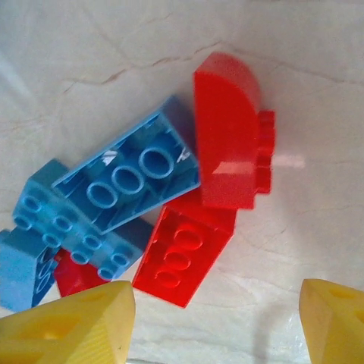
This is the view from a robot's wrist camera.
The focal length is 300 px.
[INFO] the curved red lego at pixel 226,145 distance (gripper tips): 47 millimeters
